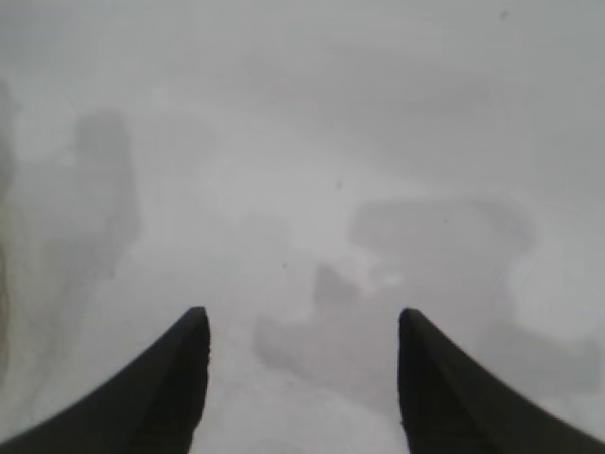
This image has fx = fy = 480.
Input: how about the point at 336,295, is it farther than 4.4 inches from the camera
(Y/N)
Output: Y
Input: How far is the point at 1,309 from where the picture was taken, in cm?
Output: Somewhere near 30.4 centimeters.
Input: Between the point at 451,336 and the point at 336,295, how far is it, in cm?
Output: Roughly 5.9 centimeters.
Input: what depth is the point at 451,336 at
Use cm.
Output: 23.6 centimeters, roughly.
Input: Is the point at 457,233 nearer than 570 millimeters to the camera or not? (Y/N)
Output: Y
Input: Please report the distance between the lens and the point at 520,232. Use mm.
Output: Approximately 234 millimeters.
